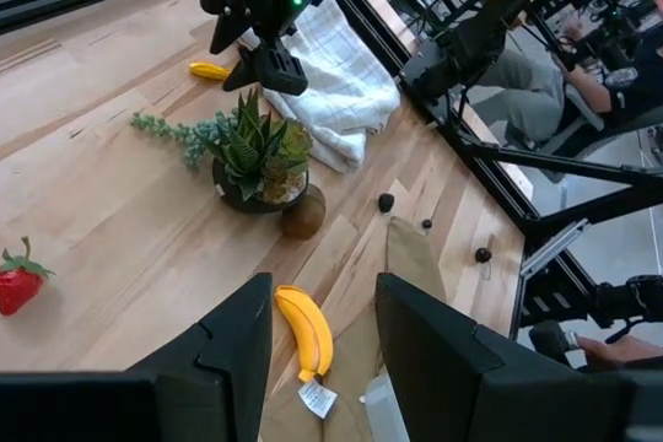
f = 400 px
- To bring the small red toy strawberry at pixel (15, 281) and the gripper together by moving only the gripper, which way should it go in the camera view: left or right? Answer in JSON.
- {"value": "left"}
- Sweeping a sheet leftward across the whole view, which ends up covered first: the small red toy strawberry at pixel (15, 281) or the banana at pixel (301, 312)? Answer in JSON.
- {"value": "the banana"}
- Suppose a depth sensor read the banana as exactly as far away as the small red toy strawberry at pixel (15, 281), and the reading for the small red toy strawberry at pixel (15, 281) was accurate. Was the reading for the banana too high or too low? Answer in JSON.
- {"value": "too low"}
